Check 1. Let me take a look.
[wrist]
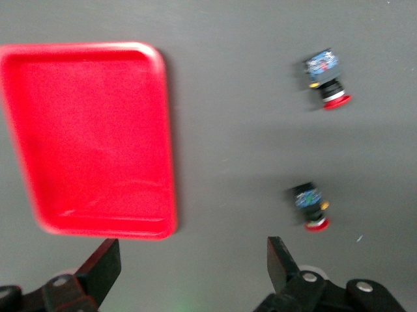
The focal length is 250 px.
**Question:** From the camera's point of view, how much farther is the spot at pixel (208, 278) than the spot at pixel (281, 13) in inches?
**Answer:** ~6.5 in

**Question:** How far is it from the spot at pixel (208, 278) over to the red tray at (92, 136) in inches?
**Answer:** ~13.9 in

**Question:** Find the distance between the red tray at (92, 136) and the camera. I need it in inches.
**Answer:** ~17.0 in

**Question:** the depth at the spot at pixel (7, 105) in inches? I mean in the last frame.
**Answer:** ~15.7 in

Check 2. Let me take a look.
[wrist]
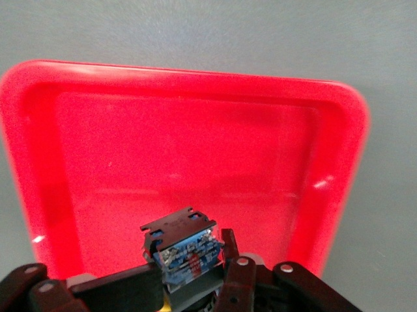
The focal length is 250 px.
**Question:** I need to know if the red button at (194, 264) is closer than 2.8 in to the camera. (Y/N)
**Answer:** N

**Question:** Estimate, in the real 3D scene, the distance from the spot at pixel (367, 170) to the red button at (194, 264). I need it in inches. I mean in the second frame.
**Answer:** ~7.6 in

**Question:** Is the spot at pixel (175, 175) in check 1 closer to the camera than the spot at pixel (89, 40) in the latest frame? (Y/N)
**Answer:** N

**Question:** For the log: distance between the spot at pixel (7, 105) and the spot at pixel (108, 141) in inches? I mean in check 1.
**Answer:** ~6.3 in

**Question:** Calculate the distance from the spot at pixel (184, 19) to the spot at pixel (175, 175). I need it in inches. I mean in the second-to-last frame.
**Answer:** ~9.6 in

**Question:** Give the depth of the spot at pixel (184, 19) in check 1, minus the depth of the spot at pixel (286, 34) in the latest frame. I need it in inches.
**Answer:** 6.8 in

